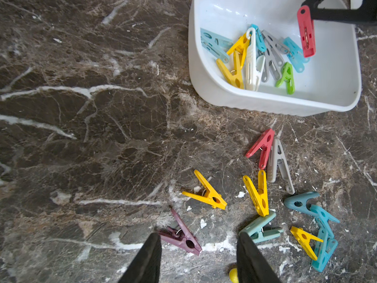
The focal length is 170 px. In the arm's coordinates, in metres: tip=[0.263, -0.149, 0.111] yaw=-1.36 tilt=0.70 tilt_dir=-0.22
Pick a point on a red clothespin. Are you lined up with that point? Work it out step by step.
Red clothespin: at (305, 30)
Going straight down, the gripper lands at: (167, 210)
Offset right in the picture ≈ 0.158 m
Offset up in the picture ≈ 0.206 m
Picture right, in the arm's axes = (cos(yaw), sin(yaw)) = (cos(-1.36), sin(-1.36)) = (0.209, -0.978)
Picture up, in the arm's axes = (-sin(yaw), cos(yaw)) = (0.978, 0.209)
Move = offset right × picture right + offset up × picture up = 0.158 × (0.209, -0.978) + 0.206 × (0.978, 0.209) = (0.234, -0.111) m
Goal = tip + move = (0.263, -0.149) + (0.234, -0.111) = (0.497, -0.260) m
Length of the move = √(0.234² + (-0.111)²) = 0.259 m
Lined up (within 0.02 m)? 0.259 ≥ 0.02, so no
